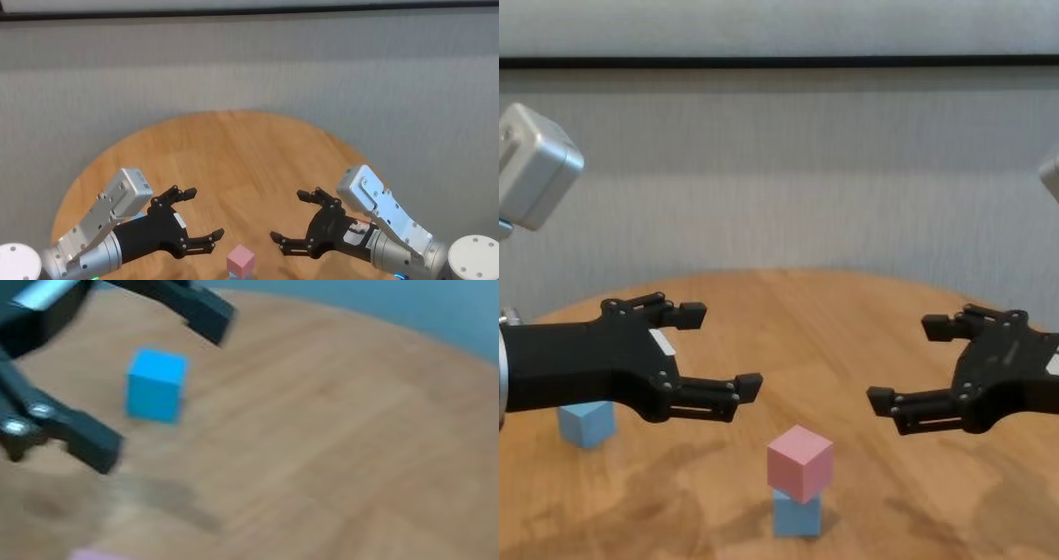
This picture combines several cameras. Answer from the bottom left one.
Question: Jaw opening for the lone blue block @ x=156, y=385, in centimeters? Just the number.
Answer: 3.3

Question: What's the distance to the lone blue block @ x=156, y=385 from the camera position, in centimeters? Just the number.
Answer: 35.9

